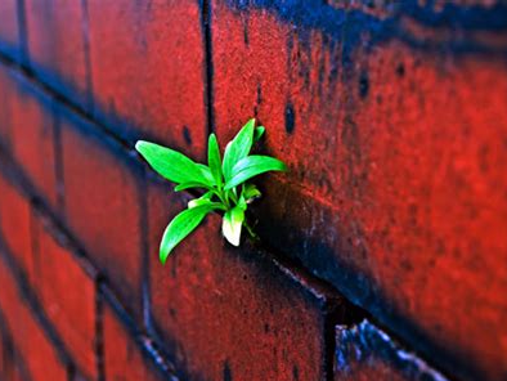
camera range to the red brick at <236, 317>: 448 mm
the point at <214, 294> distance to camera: 464 mm
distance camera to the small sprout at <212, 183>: 423 mm
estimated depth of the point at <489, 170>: 327 mm
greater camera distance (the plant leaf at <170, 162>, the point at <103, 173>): the point at <103, 173>
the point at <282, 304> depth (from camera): 416 mm
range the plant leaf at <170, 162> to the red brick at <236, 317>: 61 mm
